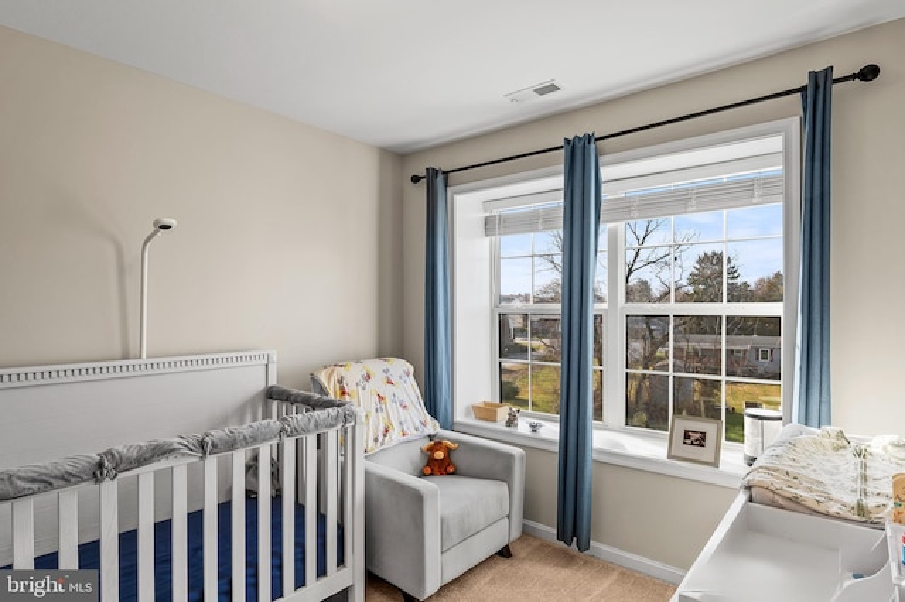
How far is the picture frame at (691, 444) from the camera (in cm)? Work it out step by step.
Endpoints: (668, 438), (721, 444)
Physical size ≈ 25.3 cm
Size in pixels = √((721 − 668)² + (444 − 438)²) = 53 px
Focal length ≈ 520 px
Distance = focal length × physical size / size in pixels = 520 × 25.3 / 53 = 248.2 cm
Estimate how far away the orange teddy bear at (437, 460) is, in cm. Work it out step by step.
Endpoints: (421, 448), (457, 448)
Physical size ≈ 20.1 cm
Size in pixels = 457 − 421 = 36 px
Distance = focal length × physical size / size in pixels = 520 × 20.1 / 36 = 290.3 cm
